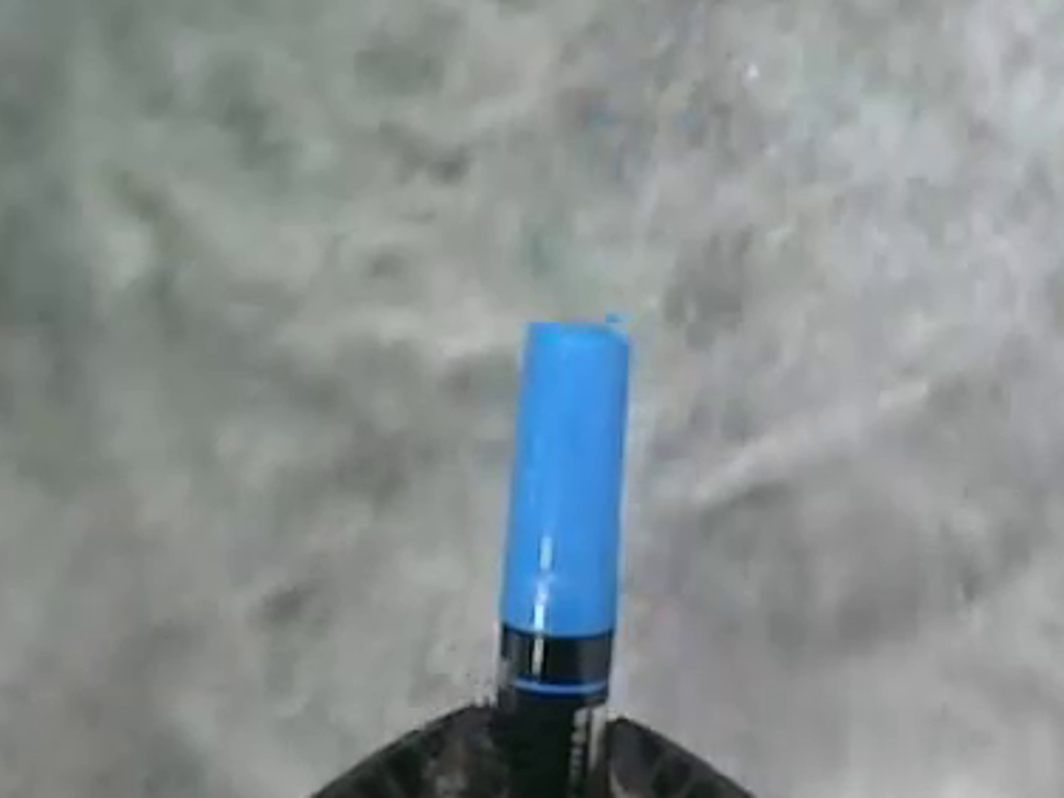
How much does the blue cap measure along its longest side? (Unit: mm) Roughly 30 mm.
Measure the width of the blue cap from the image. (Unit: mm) Roughly 10 mm.
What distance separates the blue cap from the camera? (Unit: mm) Roughly 122 mm.
